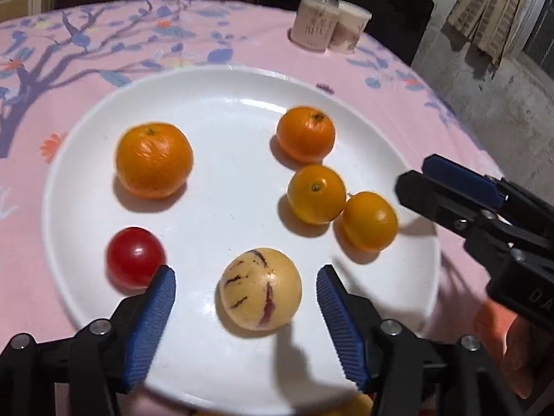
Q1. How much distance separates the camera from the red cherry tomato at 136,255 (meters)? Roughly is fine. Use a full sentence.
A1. The red cherry tomato at 136,255 has a depth from the camera of 0.12 meters.

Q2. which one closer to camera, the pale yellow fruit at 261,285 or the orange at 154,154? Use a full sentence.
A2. From the camera's viewpoint, the closer of the pale yellow fruit at 261,285 and the orange at 154,154 is the pale yellow fruit.

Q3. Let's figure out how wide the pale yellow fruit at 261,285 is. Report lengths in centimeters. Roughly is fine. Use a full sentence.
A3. The width across the pale yellow fruit at 261,285 works out to 4 centimeters.

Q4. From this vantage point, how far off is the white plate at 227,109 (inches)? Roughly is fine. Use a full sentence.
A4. Looking through the camera, the white plate at 227,109 is about 9 inches away.

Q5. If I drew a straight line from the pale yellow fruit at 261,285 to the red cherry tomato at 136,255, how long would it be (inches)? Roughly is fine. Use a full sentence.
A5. Taking depth into account, the pale yellow fruit at 261,285 and the red cherry tomato at 136,255 are 2 inches apart.

